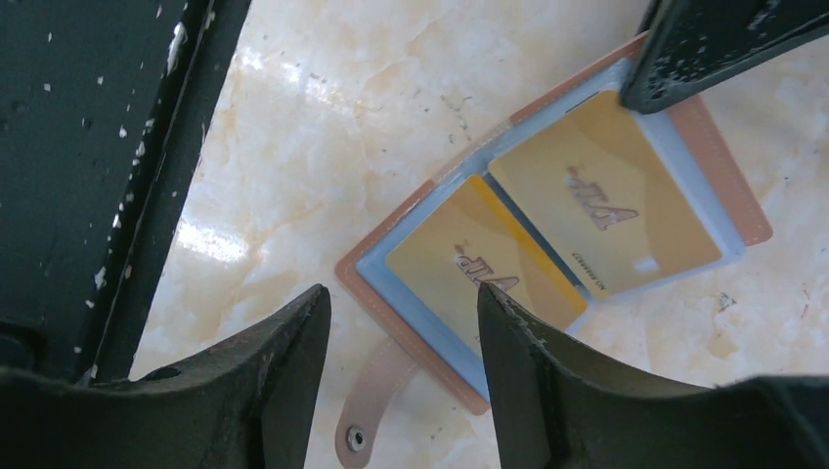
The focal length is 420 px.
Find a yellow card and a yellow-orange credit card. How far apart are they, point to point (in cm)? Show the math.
Yellow card: at (589, 183), depth ≈ 16.1 cm
Yellow-orange credit card: at (470, 246), depth ≈ 16.9 cm
Difference in the image plane ≈ 5.0 cm
Depth difference = 16.9 - 16.1 = 0.8 cm
Distance = √(difference in the image plane² + depth difference²) = √(5.0² + 0.8²) = 5.1 cm
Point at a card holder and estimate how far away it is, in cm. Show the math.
Pixel: (491, 225)
Edges: (387, 329), (716, 129)
Apparent size = √((716 - 387)² + (329 - 129)²) = 385 px
Real size ≈ 14.9 cm
Distance = focal length × real size / apparent size = 420 × 14.9 / 385 = 16.3 cm
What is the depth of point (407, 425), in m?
0.204
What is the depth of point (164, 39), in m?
0.156
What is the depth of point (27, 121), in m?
0.151
